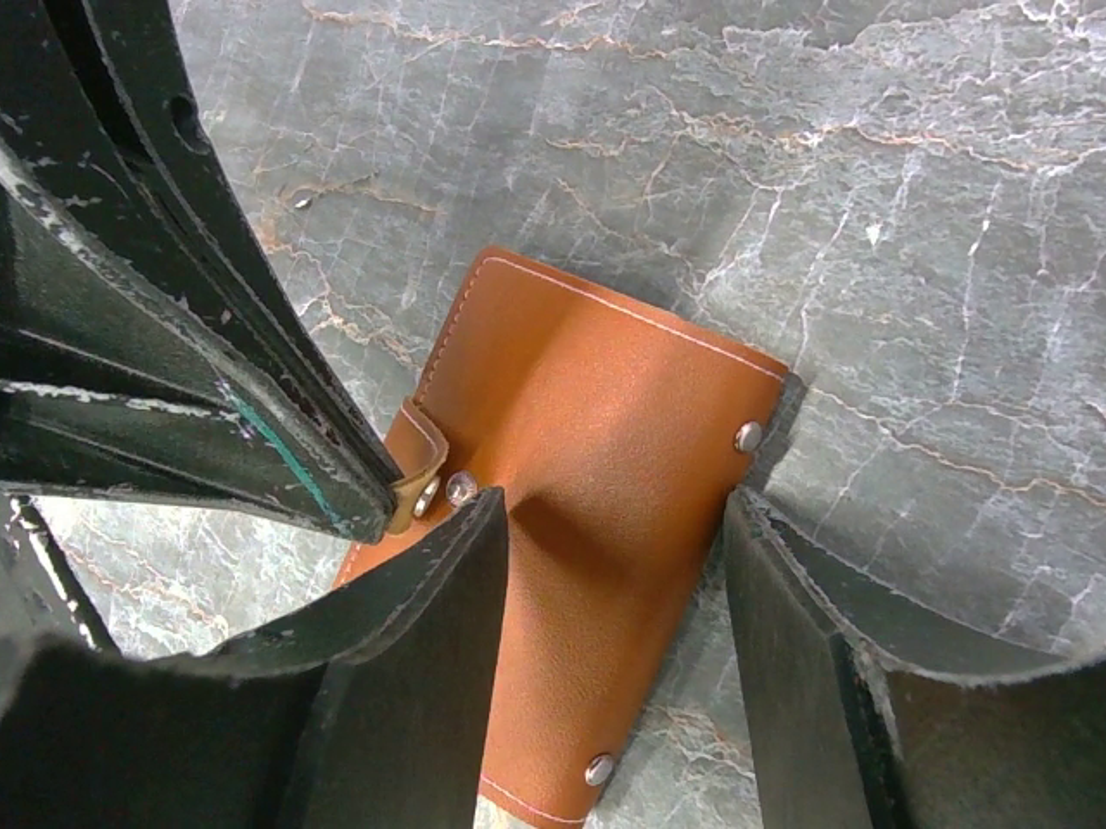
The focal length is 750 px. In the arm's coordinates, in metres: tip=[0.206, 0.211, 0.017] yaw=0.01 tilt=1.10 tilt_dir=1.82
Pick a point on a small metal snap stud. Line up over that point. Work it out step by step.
Small metal snap stud: pixel (752, 432)
Going straight down, the gripper lands at: (615, 501)
Gap right in the picture: about 0.026 m
Gap up in the picture: about 0.014 m
Picture right, in the arm's axes = (cos(yaw), sin(yaw)) = (cos(0.01), sin(0.01)) = (1.000, 0.010)
Picture up, in the arm's axes = (-sin(yaw), cos(yaw)) = (-0.010, 1.000)
Move = gap right * picture right + gap up * picture up = 0.026 * (1.000, 0.010) + 0.014 * (-0.010, 1.000) = (0.026, 0.014) m
New position = tip + move = (0.206, 0.211) + (0.026, 0.014) = (0.232, 0.225) m
Distance to move = sqrt(0.026^2 + 0.014^2) = 0.030 m
Lined up before the move (within 0.02 m)? 0.030 >= 0.02, so no
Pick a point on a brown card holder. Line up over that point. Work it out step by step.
Brown card holder: pixel (588, 405)
Going straight down, the gripper lands at: (615, 501)
Gap right in the picture: about -0.006 m
Gap up in the picture: about 0.020 m
Picture right, in the arm's axes = (cos(yaw), sin(yaw)) = (cos(0.01), sin(0.01)) = (1.000, 0.010)
Picture up, in the arm's axes = (-sin(yaw), cos(yaw)) = (-0.010, 1.000)
Move = gap right * picture right + gap up * picture up = -0.006 * (1.000, 0.010) + 0.020 * (-0.010, 1.000) = (-0.006, 0.020) m
New position = tip + move = (0.206, 0.211) + (-0.006, 0.020) = (0.200, 0.231) m
Distance to move = sqrt((-0.006)^2 + 0.020^2) = 0.021 m
Lined up before the move (within 0.02 m)? 0.021 >= 0.02, so no
